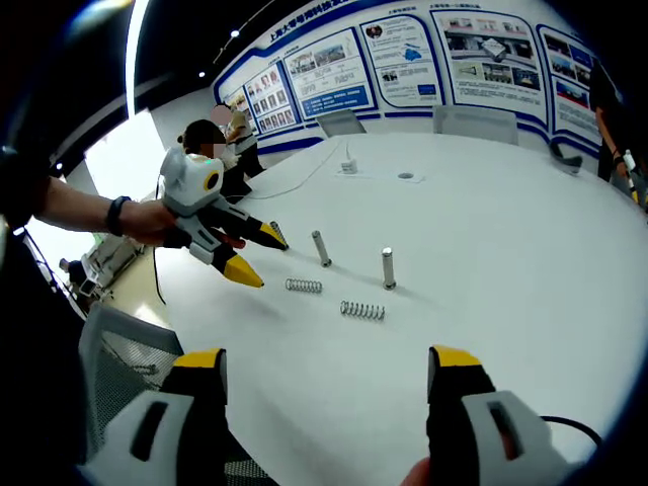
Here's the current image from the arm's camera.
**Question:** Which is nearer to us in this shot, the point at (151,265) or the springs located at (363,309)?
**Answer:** The springs located at (363,309) is in front.

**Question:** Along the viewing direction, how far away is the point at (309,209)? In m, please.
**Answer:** Maybe 0.483m.

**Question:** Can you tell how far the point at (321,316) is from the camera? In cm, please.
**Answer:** Maybe 25.3cm.

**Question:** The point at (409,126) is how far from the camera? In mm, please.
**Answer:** It's about 1848mm away.

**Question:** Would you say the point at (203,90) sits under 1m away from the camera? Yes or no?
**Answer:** no

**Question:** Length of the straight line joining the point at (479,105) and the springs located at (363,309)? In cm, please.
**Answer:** About 212.8cm apart.

